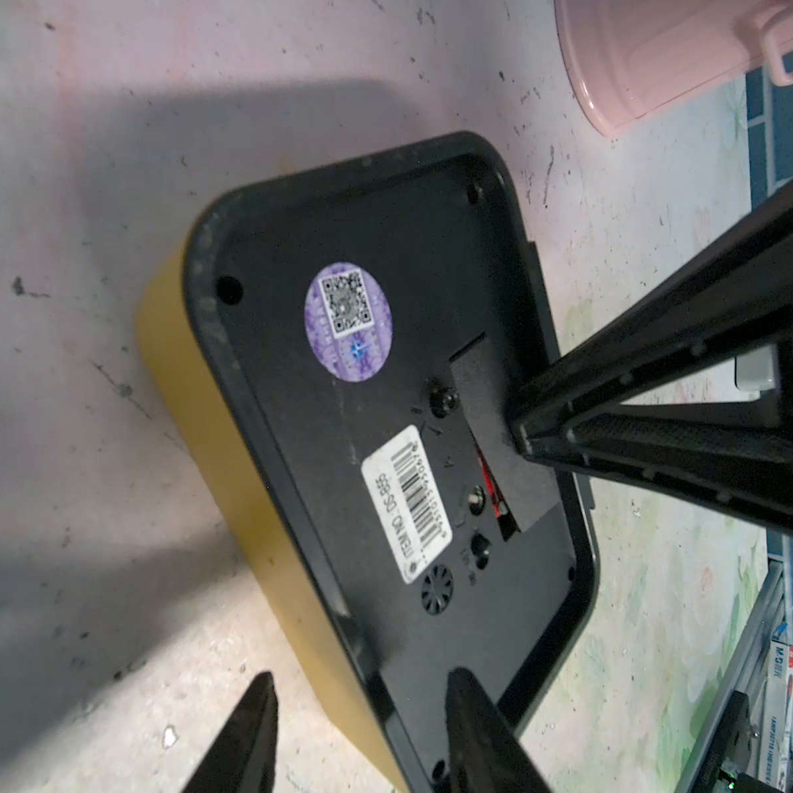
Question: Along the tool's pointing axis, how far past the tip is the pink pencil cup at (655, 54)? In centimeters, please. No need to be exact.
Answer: 18 cm

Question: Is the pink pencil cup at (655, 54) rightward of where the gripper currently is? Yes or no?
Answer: Yes

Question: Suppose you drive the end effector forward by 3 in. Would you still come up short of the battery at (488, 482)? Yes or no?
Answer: No

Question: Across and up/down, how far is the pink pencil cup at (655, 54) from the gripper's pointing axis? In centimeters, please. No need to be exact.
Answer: Right by 13 cm; up by 13 cm

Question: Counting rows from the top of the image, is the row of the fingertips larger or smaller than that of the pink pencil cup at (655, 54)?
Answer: Larger

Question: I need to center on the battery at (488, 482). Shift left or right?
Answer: Right

